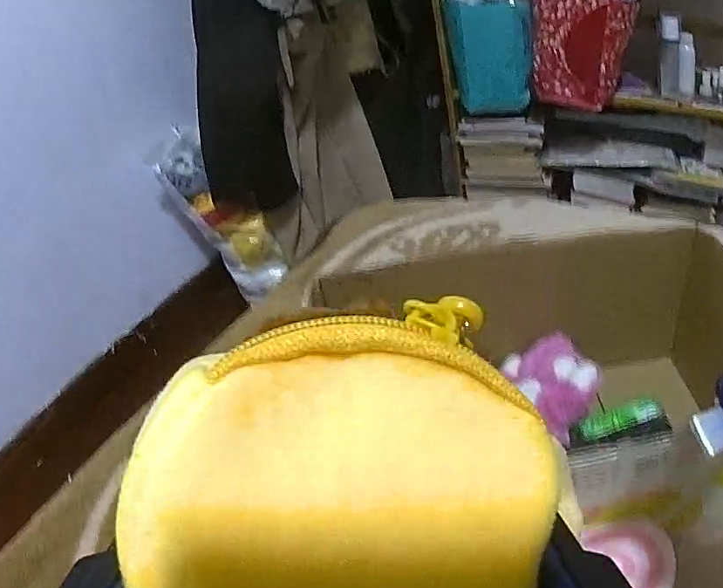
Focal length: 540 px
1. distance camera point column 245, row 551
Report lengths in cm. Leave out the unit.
7.3
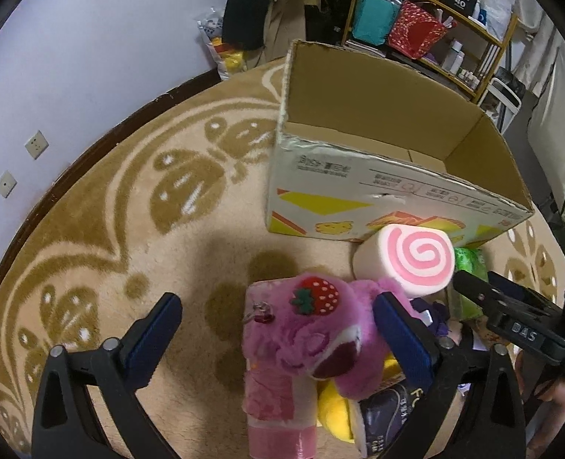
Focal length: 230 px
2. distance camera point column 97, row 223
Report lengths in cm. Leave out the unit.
18.4
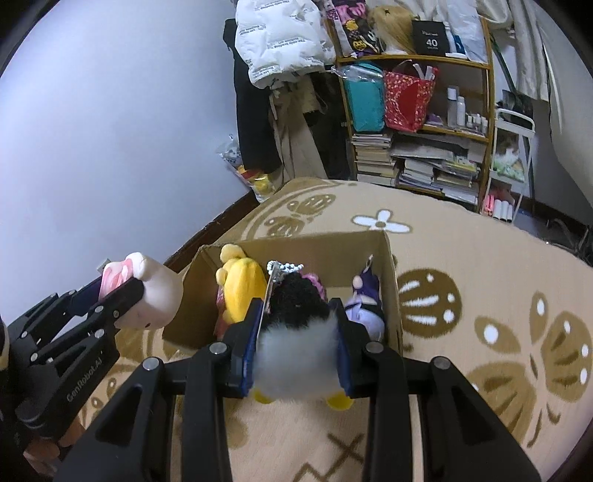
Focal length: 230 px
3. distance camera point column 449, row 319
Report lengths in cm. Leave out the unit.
24.5
